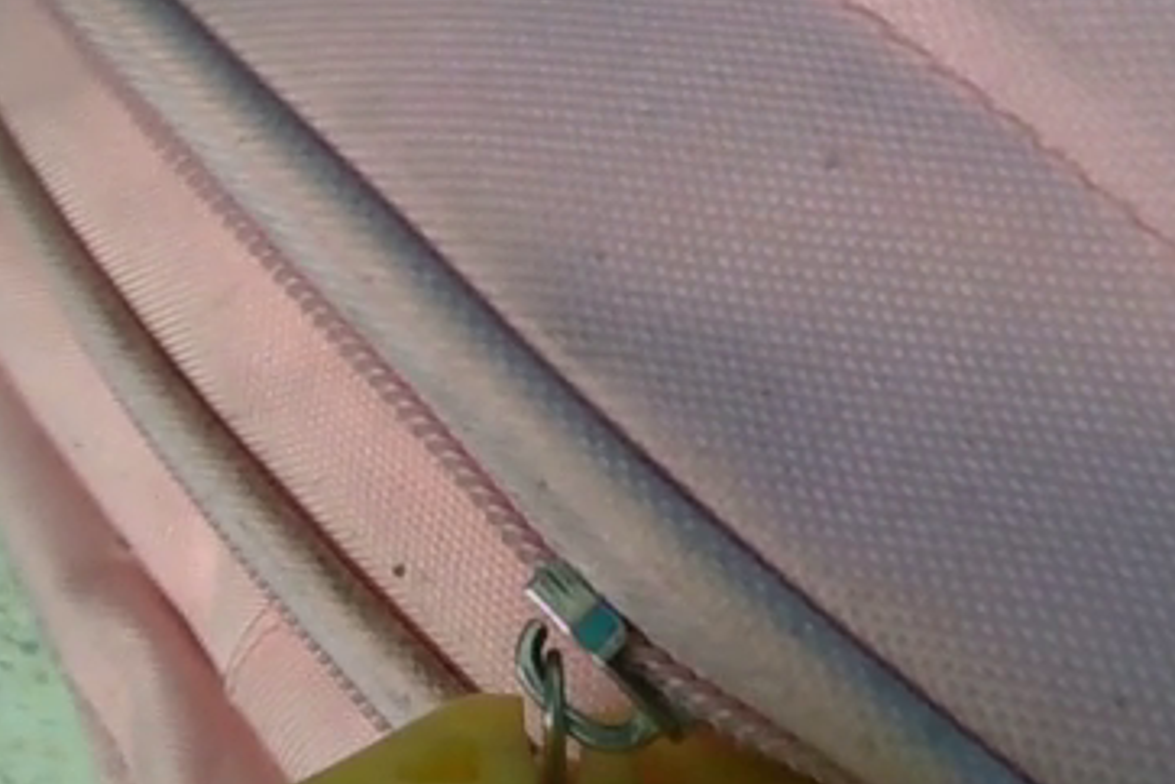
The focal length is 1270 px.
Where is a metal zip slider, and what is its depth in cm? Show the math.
Pixel: (574, 607)
Opposite edges: (535, 579), (626, 750)
Size in pixels = sqrt((626 - 535)^2 + (750 - 579)^2) = 194 px
Physical size: about 1.2 cm
Depth = focal length * physical size / size in pixels = 1270 * 1.2 / 194 = 7.9 cm
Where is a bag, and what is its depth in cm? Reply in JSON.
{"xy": [723, 79], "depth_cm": 8.0}
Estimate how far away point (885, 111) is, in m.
0.077
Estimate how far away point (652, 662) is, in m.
0.079
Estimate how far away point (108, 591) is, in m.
0.151
